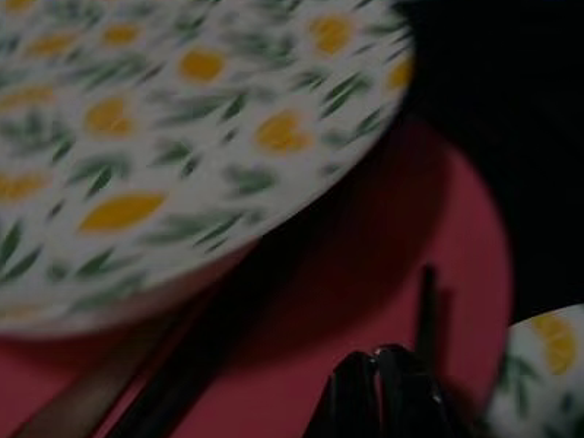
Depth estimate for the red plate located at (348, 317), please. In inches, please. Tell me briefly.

Roughly 6.8 inches.

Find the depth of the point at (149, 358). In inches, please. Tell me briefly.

Roughly 6.8 inches from the viewpoint.

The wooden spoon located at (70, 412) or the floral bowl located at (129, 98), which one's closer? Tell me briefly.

the wooden spoon

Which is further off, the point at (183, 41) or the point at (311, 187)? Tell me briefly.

The point at (183, 41).

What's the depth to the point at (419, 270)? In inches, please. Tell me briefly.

Around 7.1 inches.

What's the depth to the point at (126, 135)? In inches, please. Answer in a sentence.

It's about 7.0 inches away.

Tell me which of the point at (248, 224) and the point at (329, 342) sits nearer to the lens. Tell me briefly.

Should be the point at (248, 224).

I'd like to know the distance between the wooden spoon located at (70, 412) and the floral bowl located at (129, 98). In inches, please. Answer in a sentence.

It's about 3.8 inches.

